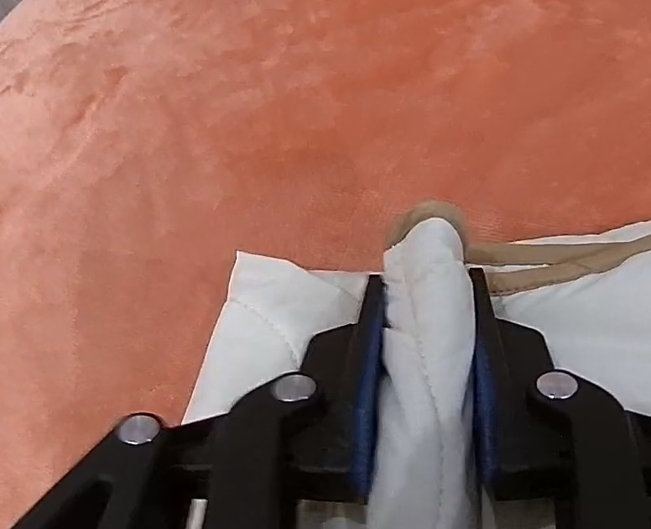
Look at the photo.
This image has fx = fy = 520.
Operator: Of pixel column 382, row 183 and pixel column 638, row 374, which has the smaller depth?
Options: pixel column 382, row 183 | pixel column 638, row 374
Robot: pixel column 638, row 374
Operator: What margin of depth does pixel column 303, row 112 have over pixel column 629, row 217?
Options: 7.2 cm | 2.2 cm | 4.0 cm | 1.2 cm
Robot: 4.0 cm
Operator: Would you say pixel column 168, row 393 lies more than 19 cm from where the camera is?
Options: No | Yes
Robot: No
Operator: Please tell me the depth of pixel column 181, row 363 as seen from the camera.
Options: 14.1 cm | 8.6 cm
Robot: 14.1 cm
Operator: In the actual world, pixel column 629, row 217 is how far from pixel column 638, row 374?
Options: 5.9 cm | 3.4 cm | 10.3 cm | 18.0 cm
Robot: 5.9 cm
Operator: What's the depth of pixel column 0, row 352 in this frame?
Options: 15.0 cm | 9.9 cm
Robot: 15.0 cm
